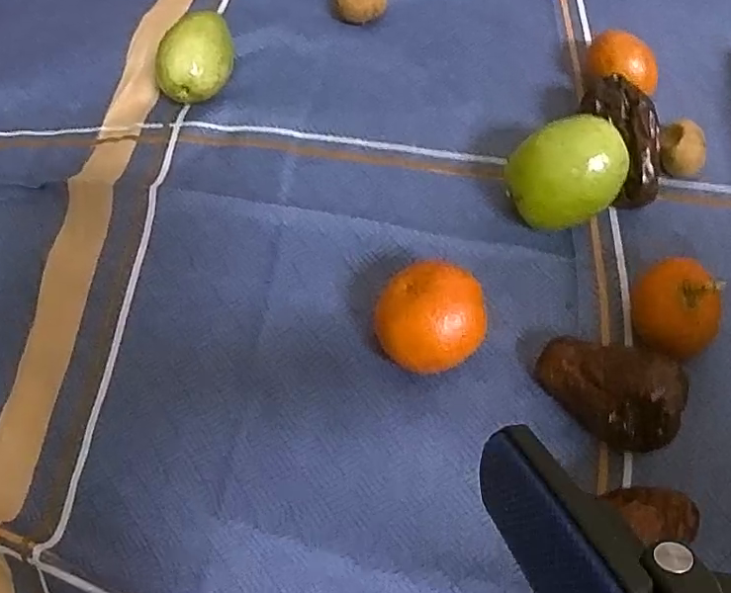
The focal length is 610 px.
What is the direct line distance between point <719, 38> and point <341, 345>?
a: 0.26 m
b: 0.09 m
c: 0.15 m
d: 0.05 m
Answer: a
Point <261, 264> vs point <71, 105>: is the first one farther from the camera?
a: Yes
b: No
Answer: b
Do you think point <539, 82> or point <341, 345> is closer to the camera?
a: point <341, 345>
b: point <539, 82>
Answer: a
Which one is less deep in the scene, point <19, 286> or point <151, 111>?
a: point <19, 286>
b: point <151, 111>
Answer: a
